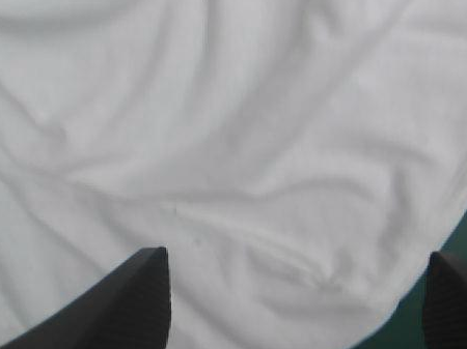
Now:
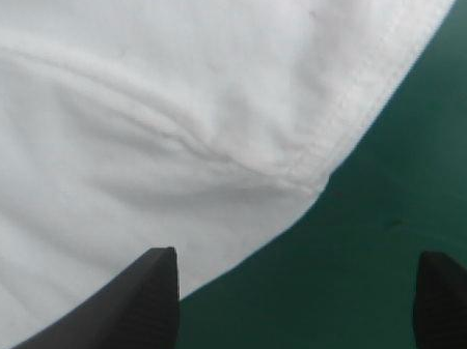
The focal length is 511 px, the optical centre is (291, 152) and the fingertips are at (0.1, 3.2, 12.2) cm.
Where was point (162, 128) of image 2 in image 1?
[302, 270]
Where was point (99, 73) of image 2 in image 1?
[271, 240]
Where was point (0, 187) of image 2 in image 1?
[204, 299]
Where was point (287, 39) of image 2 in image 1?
[374, 227]
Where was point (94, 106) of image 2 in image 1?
[266, 257]
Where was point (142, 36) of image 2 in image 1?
[296, 223]
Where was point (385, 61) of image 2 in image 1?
[429, 240]
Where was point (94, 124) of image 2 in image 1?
[264, 267]
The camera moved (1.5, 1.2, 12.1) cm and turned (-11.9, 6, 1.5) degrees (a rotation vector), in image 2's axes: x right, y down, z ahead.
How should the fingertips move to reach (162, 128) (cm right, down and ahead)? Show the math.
In image 1: (302, 270)
Lens distortion: small
Without the rotation = (302, 270) rotated by (11.9, -6, -1.5) degrees = (250, 162)
Shift in x = 250 - 162 = 88 px
Pixels from centre = 250 - 291 = -41 px
Depth = (focal length * move right - pixels from centre * move ahead) / shift = (511 * 1.5 - (-41) * 12.1) / 88 = (766.5 - (-496.1)) / 88 = 1262.6 / 88 = 14.3 cm
Right of the camera = (x - centre x) * depth / focal length = (162 - 291) * 14.3 / 511 = -3.6 cm
Down from the camera = (y - centre y) * depth / focal length = (128 - 152) * 14.3 / 511 = -0.7 cm
From the fingertips = (right, down, depth) - fingertips = (-3.6, -0.7, 14.3) - (0.1, 3.2, 12.2) = (-3.7, -3.9, 2.1) cm
Between the fingers? no
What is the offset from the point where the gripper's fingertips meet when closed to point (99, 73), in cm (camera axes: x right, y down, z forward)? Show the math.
In image 1: (271, 240)
Lens distortion: small
Without the rotation = (271, 240) rotated by (11.9, -6, -1.5) degrees = (218, 134)
Shift in x = 218 - 99 = 119 px
Pixels from centre = 218 - 291 = -73 px
Depth = (focal length * move right - pixels from centre * move ahead) / shift = (511 * 1.5 - (-73) * 12.1) / 119 = (766.5 - (-883.3)) / 119 = 1649.8 / 119 = 13.9 cm
Right of the camera = (x - centre x) * depth / focal length = (99 - 291) * 13.9 / 511 = -5.2 cm
Down from the camera = (y - centre y) * depth / focal length = (73 - 152) * 13.9 / 511 = -2.1 cm
From the fingertips = (right, down, depth) - fingertips = (-5.2, -2.1, 13.9) - (0.1, 3.2, 12.2) = (-5.3, -5.3, 1.7) cm
Between the fingers? no
